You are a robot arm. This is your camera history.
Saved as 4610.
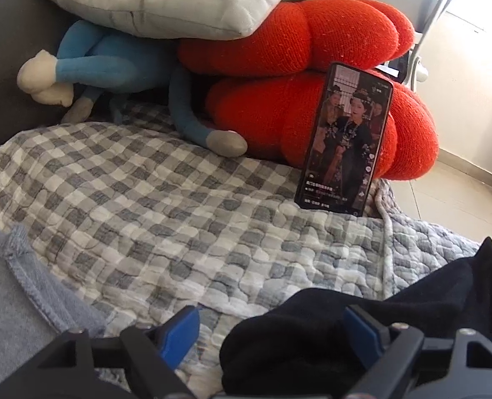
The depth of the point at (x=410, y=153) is 13.9 inches.
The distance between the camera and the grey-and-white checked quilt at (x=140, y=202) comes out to 11.3 inches.
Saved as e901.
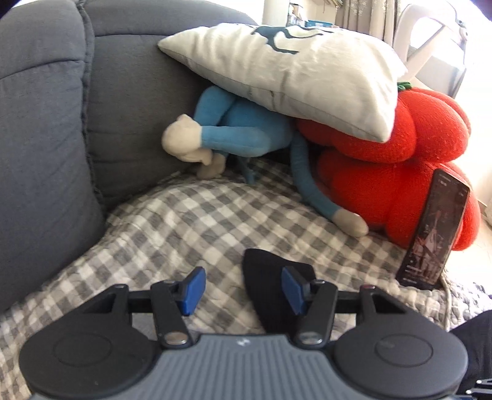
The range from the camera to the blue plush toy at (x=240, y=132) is 12.0 inches.
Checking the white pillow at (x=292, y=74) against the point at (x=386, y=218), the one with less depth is the white pillow at (x=292, y=74).
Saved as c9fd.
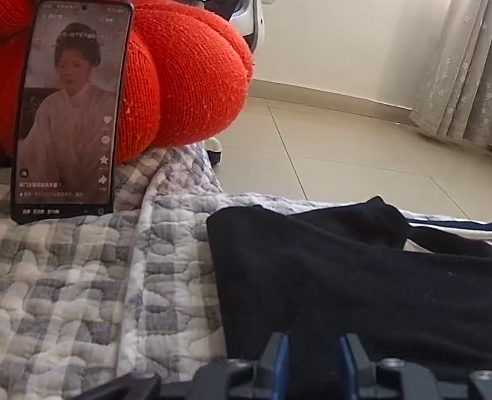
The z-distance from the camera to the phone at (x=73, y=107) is 11.1 inches.
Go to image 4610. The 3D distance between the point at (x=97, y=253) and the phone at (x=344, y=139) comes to 10.1 inches.
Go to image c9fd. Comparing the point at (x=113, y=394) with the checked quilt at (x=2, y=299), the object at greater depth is the checked quilt at (x=2, y=299).
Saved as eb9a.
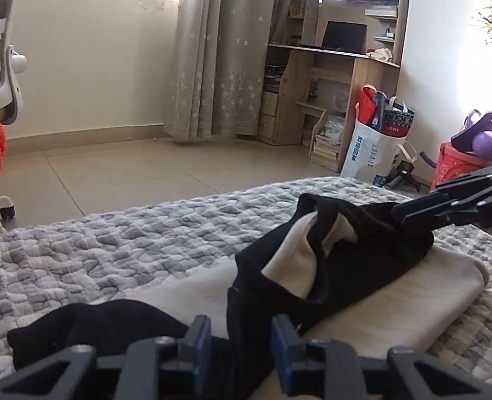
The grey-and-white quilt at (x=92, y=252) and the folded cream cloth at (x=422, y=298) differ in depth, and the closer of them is the folded cream cloth.
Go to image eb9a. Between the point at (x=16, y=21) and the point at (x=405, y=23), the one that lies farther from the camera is the point at (x=405, y=23).
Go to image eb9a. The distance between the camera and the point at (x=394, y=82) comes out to 83.1 inches.
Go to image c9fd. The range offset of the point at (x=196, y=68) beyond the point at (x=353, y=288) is 5.1 inches.
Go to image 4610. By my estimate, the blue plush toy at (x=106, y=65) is 13.6 inches from the camera.
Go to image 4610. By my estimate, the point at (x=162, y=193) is 12.1 inches from the camera.
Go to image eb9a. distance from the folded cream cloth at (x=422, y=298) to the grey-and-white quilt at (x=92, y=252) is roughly 11.7 inches
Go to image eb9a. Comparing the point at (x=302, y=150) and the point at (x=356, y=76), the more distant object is the point at (x=302, y=150).
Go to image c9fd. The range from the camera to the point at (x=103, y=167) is 11.6 inches.
